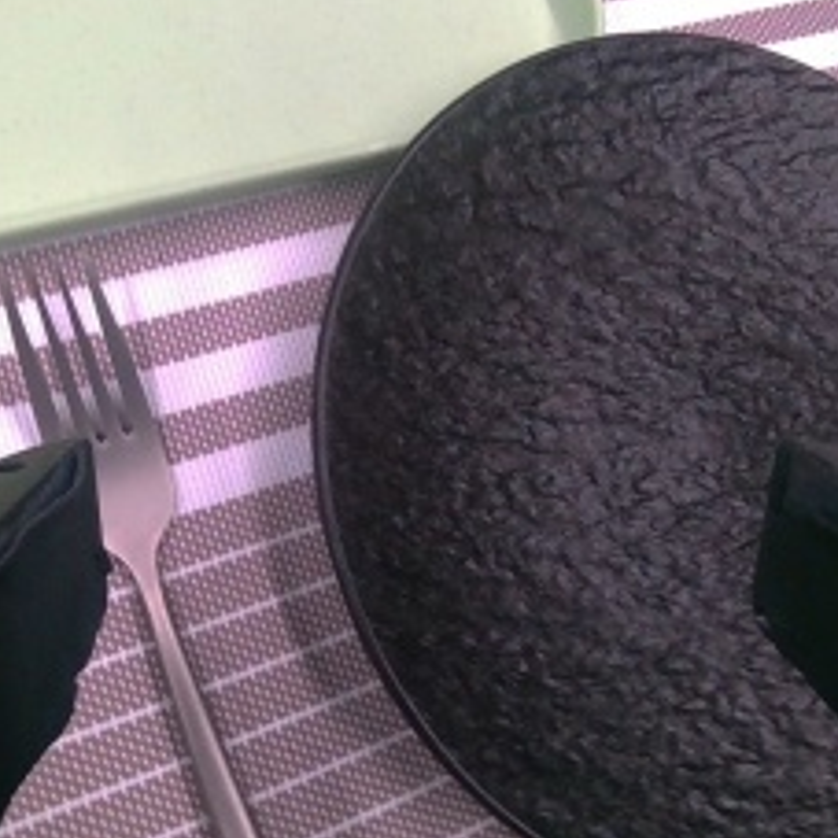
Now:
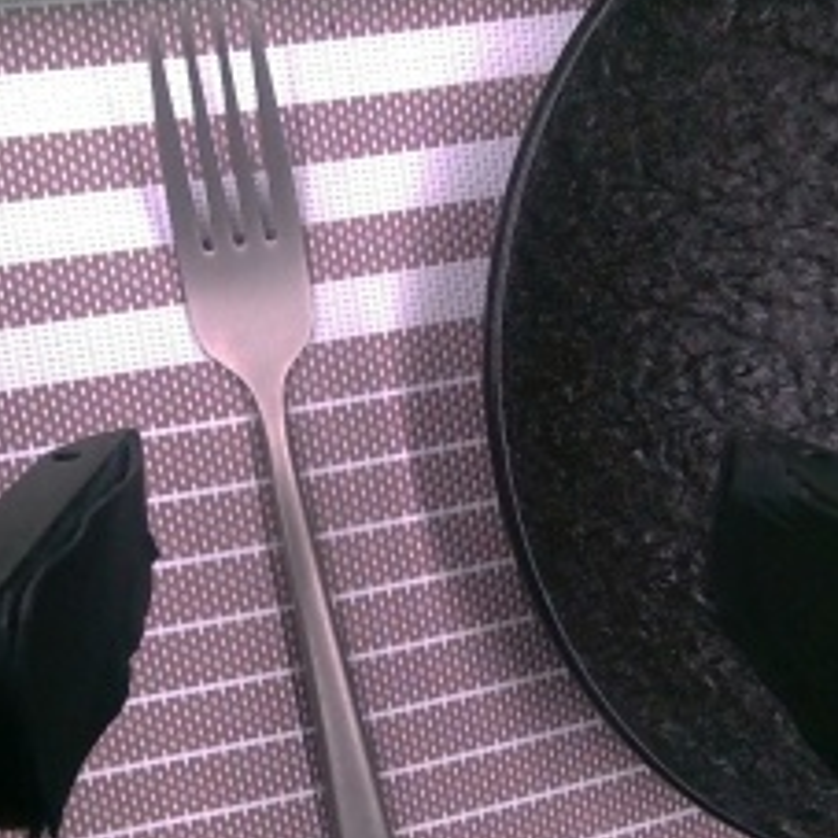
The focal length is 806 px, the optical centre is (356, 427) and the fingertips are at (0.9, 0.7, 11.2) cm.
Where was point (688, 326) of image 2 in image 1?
[492, 451]
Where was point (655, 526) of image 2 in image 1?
[497, 624]
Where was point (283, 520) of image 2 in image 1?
[171, 678]
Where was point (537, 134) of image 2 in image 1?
[331, 319]
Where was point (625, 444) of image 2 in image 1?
[457, 557]
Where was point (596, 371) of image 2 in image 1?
[419, 499]
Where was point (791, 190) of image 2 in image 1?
[551, 331]
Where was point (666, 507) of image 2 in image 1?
[504, 606]
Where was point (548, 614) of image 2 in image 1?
[412, 716]
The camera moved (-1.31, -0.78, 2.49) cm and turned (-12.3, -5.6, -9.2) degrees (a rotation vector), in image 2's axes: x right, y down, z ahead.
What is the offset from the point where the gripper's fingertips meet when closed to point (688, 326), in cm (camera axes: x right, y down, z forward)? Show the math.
Same point in image 1: (492, 451)
Lens distortion: small
Corrected for the turn = (492, 451) rotated by (12.3, 5.6, 9.2) degrees = (585, 304)
Shift in x = 585 − 688 = -103 px
Pixels from centre = 585 − 356 = 229 px
Depth = (focal length × move right − pixels from centre × move ahead) / shift = (806 × (-1.31) − 229 × 2.49) / (-103) = (-1055.86 − 570.21) / (-103) = -1626.07 / (-103) = 15.8 cm
Right of the camera = (x − centre x) × depth / focal length = (688 − 356) × 15.8 / 806 = 6.5 cm
Down from the camera = (y − centre y) × depth / focal length = (326 − 427) × 15.8 / 806 = -2.0 cm
Offset = (right, down, depth) − fingertips = (6.5, -2.0, 15.8) − (0.9, 0.7, 11.2) = (5.6, -2.7, 4.6) cm
Would the fingertips close on that exact spot? no
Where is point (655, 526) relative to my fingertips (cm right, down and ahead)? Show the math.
Same point in image 1: (497, 624)
Lens distortion: small
Corrected for the turn = (497, 624) rotated by (12.3, 5.6, 9.2) degrees = (554, 476)
Shift in x = 554 − 655 = -101 px
Pixels from centre = 554 − 356 = 198 px
Depth = (focal length × move right − pixels from centre × move ahead) / shift = (806 × (-1.31) − 198 × 2.49) / (-101) = (-1055.86 − 493.02) / (-101) = -1548.88 / (-101) = 15.3 cm
Right of the camera = (x − centre x) × depth / focal length = (655 − 356) × 15.3 / 806 = 5.7 cm
Down from the camera = (y − centre y) × depth / focal length = (526 − 427) × 15.3 / 806 = 1.9 cm
Offset = (right, down, depth) − fingertips = (5.7, 1.9, 15.3) − (0.9, 0.7, 11.2) = (4.8, 1.2, 4.1) cm
Would the fingertips close on that exact spot? no
